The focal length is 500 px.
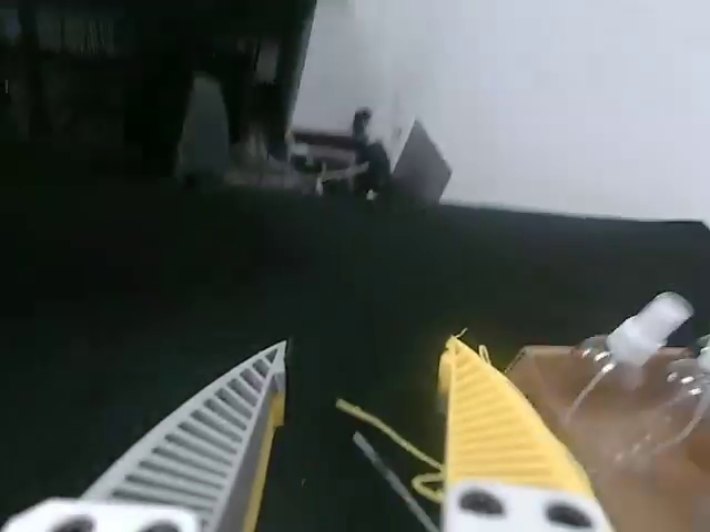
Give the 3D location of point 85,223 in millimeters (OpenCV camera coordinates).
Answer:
(-215, -32, 425)

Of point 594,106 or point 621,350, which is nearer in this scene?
point 621,350

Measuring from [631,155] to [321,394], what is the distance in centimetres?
76.9

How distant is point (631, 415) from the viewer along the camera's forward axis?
39.0 centimetres

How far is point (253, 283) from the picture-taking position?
419 millimetres

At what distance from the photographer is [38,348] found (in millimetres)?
329

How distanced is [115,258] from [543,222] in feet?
1.532

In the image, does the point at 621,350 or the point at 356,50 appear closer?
the point at 621,350

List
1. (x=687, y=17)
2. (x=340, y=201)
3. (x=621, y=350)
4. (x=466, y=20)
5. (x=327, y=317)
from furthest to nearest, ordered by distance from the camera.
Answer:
(x=466, y=20) → (x=687, y=17) → (x=340, y=201) → (x=327, y=317) → (x=621, y=350)

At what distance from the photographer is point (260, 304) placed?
1.323ft

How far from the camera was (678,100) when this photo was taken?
0.779 meters

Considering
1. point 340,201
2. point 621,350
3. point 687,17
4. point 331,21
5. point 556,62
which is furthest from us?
point 331,21

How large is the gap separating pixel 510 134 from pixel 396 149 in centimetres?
68.9

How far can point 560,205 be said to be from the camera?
1.017 metres

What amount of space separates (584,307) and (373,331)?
0.764 feet

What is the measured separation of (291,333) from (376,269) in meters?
0.117

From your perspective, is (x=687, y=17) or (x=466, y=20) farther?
(x=466, y=20)

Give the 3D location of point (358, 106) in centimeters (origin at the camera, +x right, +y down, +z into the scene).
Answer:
(7.1, -63.8, 207.7)

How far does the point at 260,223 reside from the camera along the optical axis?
1.573ft

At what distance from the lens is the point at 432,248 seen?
0.512 metres

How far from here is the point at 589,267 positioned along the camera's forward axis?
1.819 ft

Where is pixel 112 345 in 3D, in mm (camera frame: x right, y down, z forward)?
(-156, 57, 344)

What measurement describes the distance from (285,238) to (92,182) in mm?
184
